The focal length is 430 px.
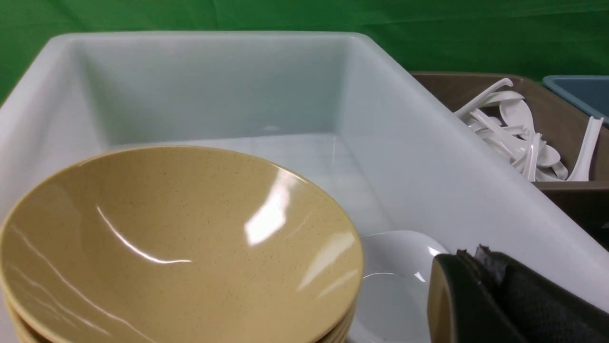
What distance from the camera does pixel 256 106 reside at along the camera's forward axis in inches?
24.26

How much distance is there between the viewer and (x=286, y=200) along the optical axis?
365 millimetres

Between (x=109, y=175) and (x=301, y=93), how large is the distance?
1.120ft

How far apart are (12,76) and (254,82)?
0.37 m

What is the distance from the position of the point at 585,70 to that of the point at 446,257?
755 mm

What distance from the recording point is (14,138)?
1.079 ft

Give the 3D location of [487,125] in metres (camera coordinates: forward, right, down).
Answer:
(0.642, 0.270, -0.076)

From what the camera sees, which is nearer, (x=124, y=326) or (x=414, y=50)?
(x=124, y=326)

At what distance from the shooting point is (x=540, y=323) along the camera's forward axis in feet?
0.29

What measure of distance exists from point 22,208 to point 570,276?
341 mm

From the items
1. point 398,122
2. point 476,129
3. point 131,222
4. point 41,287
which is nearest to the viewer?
point 41,287

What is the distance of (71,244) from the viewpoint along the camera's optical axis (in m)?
0.29

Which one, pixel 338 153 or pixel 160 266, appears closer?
pixel 160 266

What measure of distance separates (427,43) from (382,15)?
0.08 metres

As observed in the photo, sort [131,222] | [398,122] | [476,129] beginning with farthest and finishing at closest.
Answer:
[476,129], [398,122], [131,222]

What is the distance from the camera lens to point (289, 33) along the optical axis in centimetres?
59.2

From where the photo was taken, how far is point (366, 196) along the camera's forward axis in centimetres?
54.0

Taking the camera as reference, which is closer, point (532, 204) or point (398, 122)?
point (532, 204)

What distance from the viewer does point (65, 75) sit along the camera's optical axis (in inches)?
18.78

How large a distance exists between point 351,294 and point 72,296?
174mm

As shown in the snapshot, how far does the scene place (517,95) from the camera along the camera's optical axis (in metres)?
0.66

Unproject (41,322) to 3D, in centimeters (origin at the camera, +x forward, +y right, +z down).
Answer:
(21.1, -13.0, 7.1)

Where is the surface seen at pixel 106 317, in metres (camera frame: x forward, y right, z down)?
(0.283, -0.131, 0.092)
